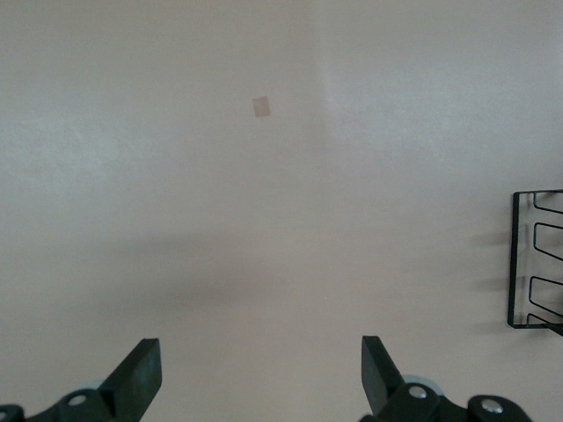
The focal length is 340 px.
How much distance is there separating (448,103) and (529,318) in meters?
0.38

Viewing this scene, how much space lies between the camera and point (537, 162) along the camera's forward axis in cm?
53.5

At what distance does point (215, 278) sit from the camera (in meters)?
0.57

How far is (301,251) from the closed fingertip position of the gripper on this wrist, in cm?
40.0

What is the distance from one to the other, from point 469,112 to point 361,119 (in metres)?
0.17

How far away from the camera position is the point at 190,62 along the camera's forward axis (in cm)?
52.7

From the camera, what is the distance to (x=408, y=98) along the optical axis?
0.53m

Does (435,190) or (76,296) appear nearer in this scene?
(435,190)

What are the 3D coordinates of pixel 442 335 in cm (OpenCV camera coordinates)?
(26.9, 20.5, 57.5)

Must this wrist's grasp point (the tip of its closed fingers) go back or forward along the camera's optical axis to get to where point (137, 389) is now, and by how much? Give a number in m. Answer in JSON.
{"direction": "back", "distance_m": 0.037}

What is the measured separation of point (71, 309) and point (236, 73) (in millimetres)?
486

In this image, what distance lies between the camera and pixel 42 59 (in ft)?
1.74

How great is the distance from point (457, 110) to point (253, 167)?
1.087ft

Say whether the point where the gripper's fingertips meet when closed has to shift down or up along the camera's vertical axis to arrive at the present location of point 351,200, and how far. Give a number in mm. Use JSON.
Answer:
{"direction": "up", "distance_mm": 85}

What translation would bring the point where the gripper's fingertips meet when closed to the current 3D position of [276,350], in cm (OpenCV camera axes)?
(-0.3, 17.1, 42.1)

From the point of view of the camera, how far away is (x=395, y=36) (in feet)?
1.69

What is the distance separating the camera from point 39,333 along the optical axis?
1.939 ft

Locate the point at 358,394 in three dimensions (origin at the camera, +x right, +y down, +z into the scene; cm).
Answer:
(13.0, 31.4, 59.2)

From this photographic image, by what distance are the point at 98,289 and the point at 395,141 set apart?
0.55 metres

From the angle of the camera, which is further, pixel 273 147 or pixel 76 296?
pixel 76 296

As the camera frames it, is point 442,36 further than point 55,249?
No

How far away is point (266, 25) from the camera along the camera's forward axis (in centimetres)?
51.7

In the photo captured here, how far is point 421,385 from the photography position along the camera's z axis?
109 millimetres

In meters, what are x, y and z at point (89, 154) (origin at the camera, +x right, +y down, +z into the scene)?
(-0.316, -0.098, 0.549)

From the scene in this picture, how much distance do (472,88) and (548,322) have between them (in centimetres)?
40.3
